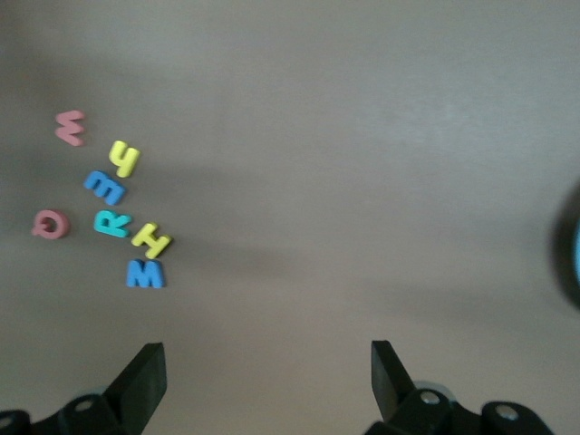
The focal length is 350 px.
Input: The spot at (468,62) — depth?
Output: 33 cm or so.
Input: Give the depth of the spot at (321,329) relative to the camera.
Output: The depth is 40 cm.
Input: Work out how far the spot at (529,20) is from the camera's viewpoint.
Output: It's about 32 cm away.
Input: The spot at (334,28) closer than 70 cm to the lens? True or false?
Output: true
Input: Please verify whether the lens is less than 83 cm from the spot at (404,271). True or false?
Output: true
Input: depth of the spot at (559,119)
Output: 34 cm from the camera.
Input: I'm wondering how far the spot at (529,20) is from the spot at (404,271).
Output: My estimate is 27 cm.
